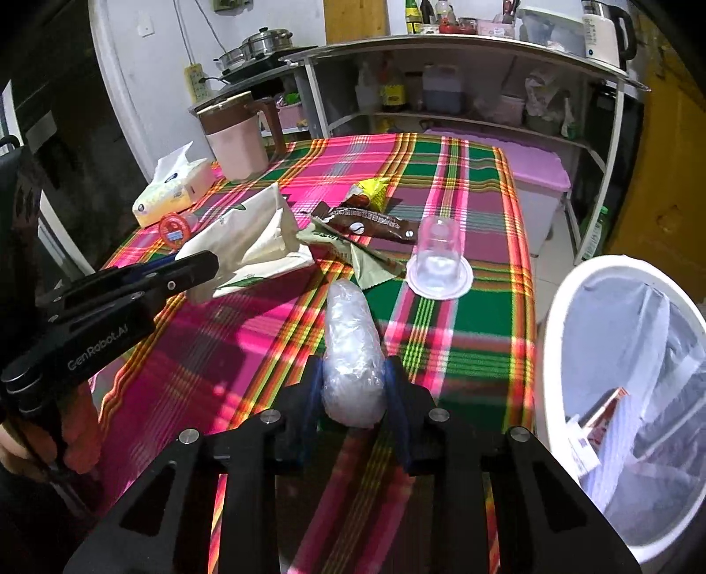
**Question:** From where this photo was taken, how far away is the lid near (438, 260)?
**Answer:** around 0.187m

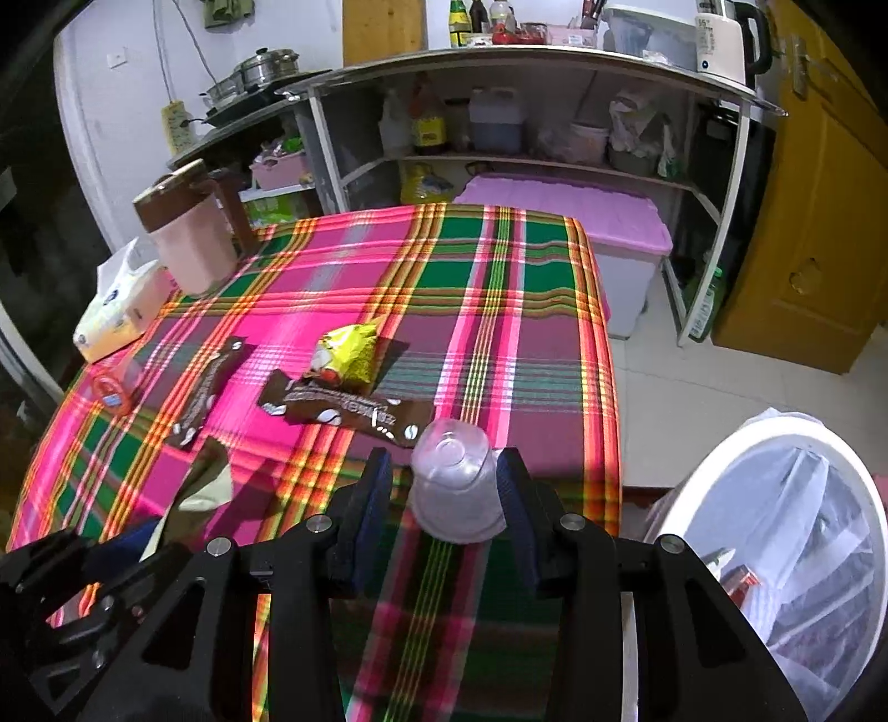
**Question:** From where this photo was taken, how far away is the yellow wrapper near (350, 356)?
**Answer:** around 0.163m

